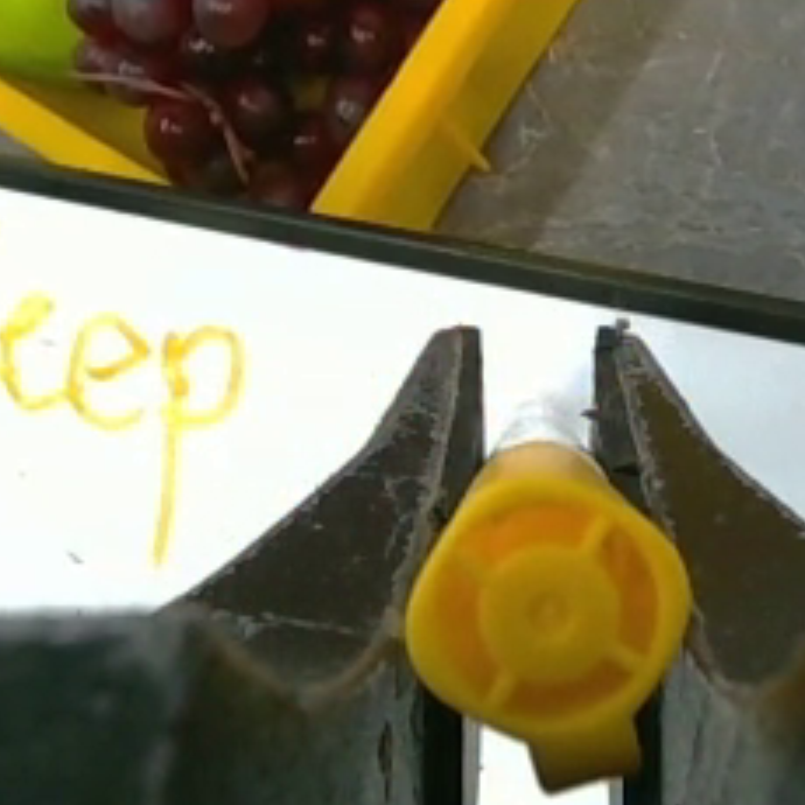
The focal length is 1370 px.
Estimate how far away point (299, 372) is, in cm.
24.7
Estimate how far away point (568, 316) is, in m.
0.225
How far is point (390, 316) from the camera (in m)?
0.237
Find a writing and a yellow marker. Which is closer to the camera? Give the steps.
Writing: at (166, 383), depth ≈ 25.9 cm
Yellow marker: at (547, 617), depth ≈ 7.8 cm
Compare the depths: 7.8 < 25.9
Closer: yellow marker
